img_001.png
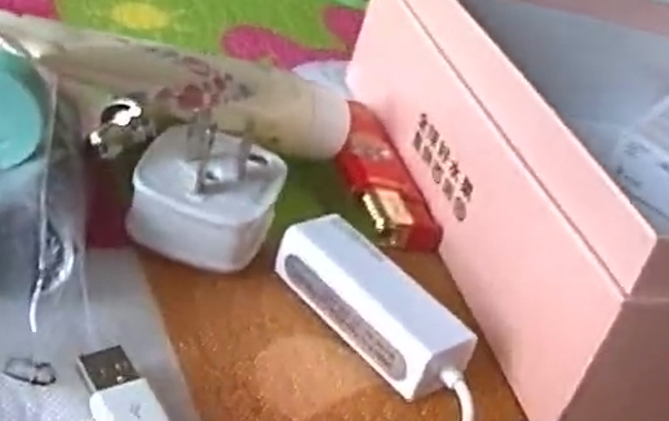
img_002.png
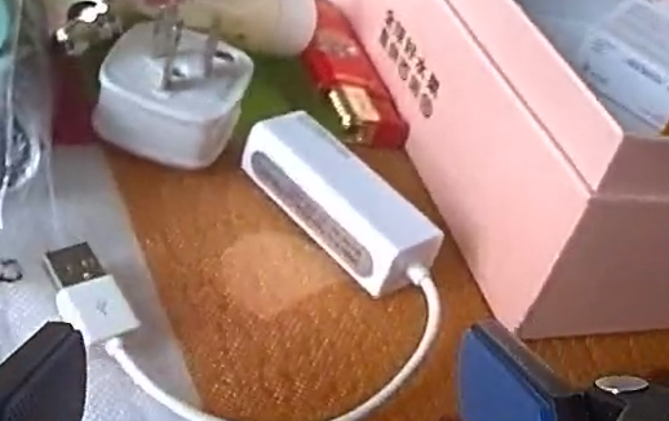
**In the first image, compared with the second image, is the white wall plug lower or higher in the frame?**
lower

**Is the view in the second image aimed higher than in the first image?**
no

